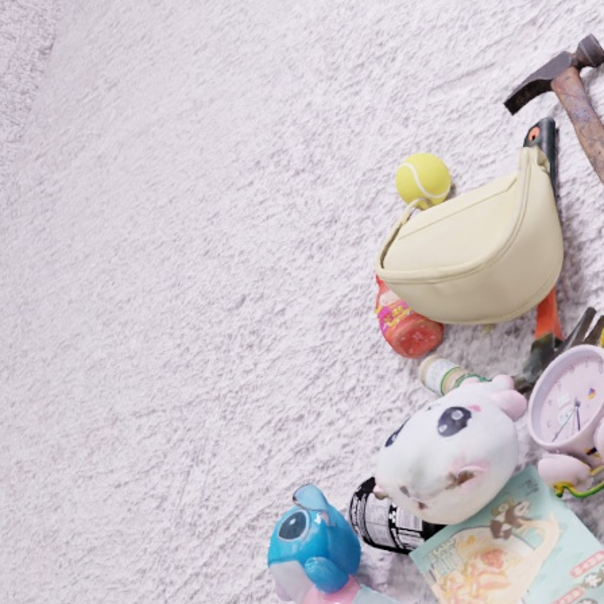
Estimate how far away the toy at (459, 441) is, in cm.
113.2
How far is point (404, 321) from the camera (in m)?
1.38
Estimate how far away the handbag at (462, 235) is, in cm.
127.8
